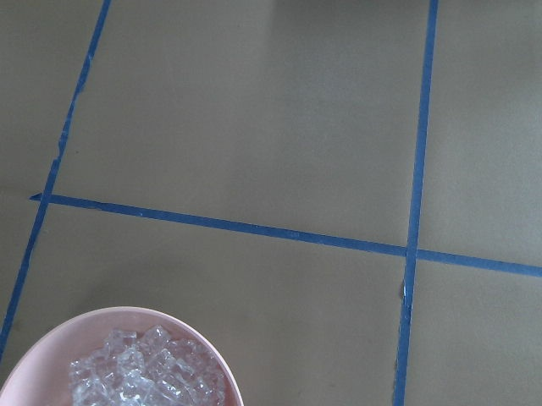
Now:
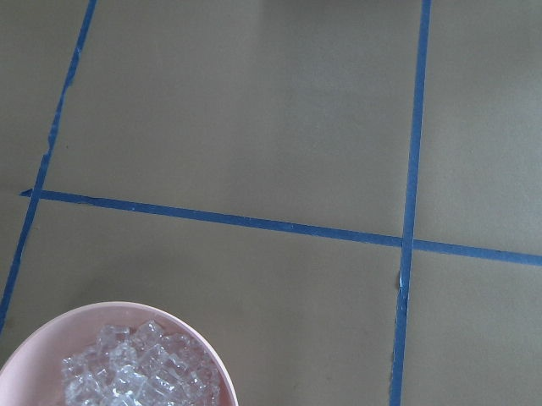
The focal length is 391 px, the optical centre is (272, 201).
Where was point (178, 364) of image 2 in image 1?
[184, 369]
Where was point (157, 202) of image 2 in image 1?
[165, 208]
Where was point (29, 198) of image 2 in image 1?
[38, 202]
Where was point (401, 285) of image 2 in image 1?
[405, 294]
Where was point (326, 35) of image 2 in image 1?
[333, 46]
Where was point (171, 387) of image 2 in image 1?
[177, 392]
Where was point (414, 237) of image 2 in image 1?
[418, 247]
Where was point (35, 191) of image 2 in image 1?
[45, 195]
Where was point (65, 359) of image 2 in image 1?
[73, 363]
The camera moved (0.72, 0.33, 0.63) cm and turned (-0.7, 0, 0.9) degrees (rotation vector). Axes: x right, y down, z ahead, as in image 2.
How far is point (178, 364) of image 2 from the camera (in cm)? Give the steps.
Same point in image 1: (184, 369)
Lens distortion: small
Without the rotation = (184, 369) rotated by (0.7, 0, -0.9) degrees = (187, 365)
Disparity in x = 187 − 178 = 9 px, too small to triangulate
Depth ≈ 34.6 cm
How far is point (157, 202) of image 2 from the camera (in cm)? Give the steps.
Same point in image 1: (165, 208)
Lens distortion: small
Without the rotation = (165, 208) rotated by (0.7, 0, -0.9) degrees = (165, 205)
Disparity in x = 165 − 157 = 8 px, too small to triangulate
Depth ≈ 42.2 cm
